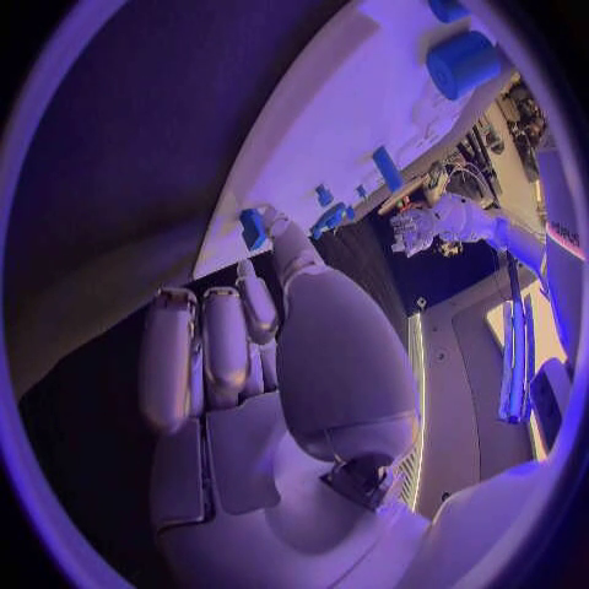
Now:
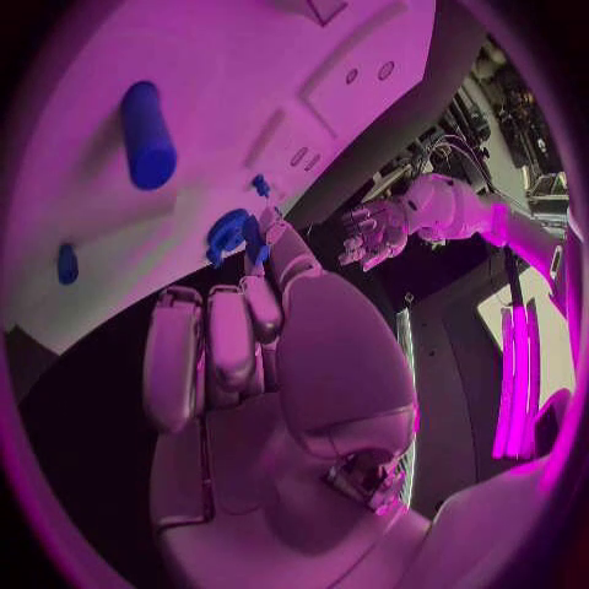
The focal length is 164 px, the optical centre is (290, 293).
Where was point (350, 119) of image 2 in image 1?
[407, 159]
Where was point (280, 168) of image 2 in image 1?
[372, 183]
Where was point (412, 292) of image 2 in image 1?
[425, 297]
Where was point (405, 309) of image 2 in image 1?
[417, 314]
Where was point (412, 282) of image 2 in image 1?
[424, 289]
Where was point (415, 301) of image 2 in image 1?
[427, 306]
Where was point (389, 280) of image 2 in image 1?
[403, 284]
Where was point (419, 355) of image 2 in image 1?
[428, 357]
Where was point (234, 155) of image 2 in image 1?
[364, 173]
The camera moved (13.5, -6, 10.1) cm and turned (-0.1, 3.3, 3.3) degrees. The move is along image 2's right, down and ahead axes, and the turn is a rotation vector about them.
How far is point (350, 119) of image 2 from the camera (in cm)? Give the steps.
Match in image 1: (407, 159)
Lens distortion: too large to triangulate
Depth by eye: about 14.6 cm
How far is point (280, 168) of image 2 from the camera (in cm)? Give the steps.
Match in image 1: (372, 183)
Lens distortion: too large to triangulate
Depth by eye: about 15.8 cm
